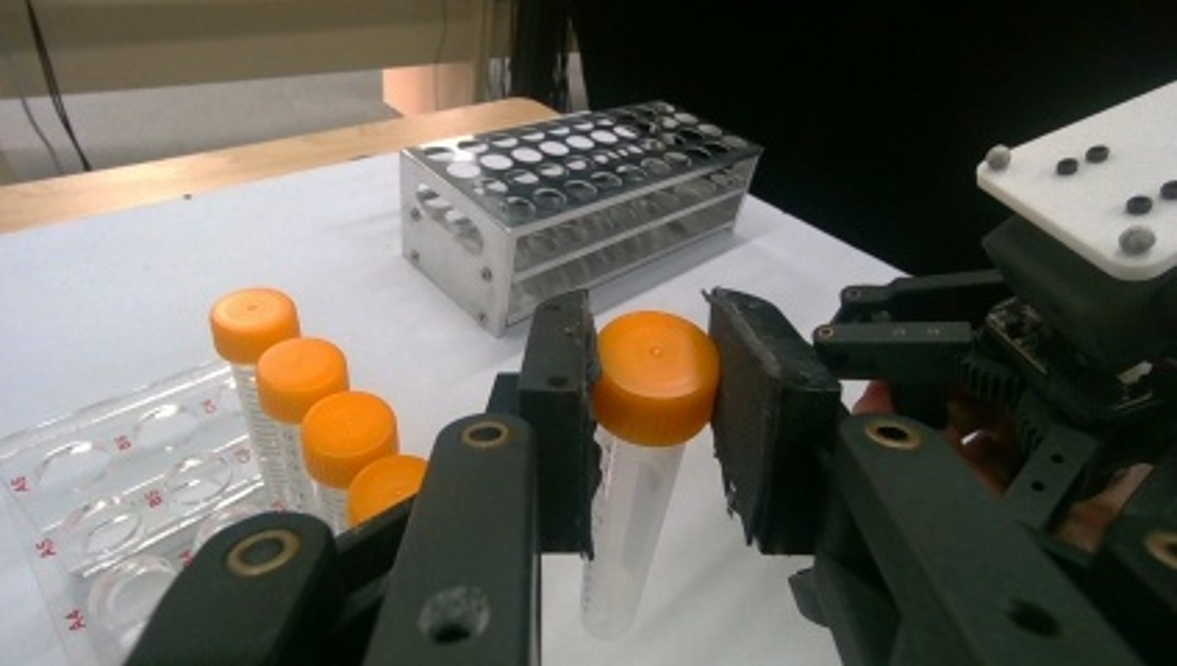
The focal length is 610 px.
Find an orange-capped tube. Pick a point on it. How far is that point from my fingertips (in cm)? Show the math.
Where the fingertips would meet: at (642, 343), depth ≈ 11.2 cm
Orange-capped tube: at (348, 423), depth ≈ 13.6 cm
Ahead = object depth - fingertip depth = 13.6 - 11.2 = 2.4 cm
Right of the fingertips ≈ -6.4 cm
Down from the fingertips ≈ 1.8 cm
Straight-line distance = sqrt(ahead^2 + right^2 + down^2) = sqrt(2.4^2 + (-6.4)^2 + 1.8^2) = 7.1 cm
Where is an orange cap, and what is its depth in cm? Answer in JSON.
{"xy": [256, 314], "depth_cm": 15.8}
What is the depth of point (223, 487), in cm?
17.5
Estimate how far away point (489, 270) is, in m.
0.331
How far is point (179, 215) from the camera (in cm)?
38.9
